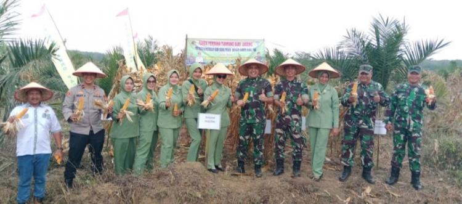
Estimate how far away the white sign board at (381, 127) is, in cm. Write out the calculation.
Edge pixels: (380, 120), (380, 134)
Real size ~ 24.3 cm
Size in the image = 134 - 120 = 14 px
Focal length ~ 350 px
Depth = focal length * real size / size in the image = 350 * 24.3 / 14 = 607.5 cm
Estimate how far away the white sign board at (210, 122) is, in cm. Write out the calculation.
Edge pixels: (197, 121), (221, 121)
Real size ~ 35.0 cm
Size in the image = 221 - 197 = 24 px
Depth = focal length * real size / size in the image = 350 * 35.0 / 24 = 510.4 cm
